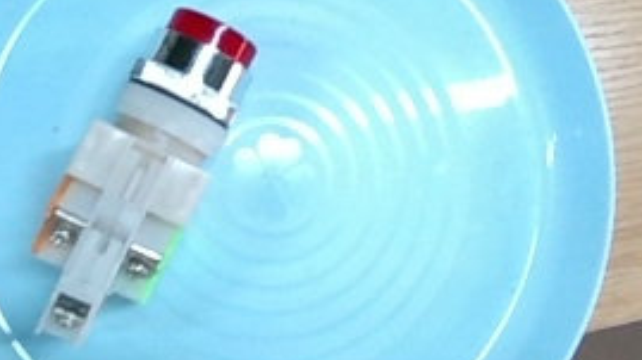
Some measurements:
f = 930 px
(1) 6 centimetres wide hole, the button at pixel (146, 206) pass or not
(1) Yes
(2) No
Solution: (1) Yes
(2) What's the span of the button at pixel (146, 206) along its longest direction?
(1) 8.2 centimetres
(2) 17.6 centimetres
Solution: (1) 8.2 centimetres
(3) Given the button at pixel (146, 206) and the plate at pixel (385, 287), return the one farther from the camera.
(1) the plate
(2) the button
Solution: (1) the plate
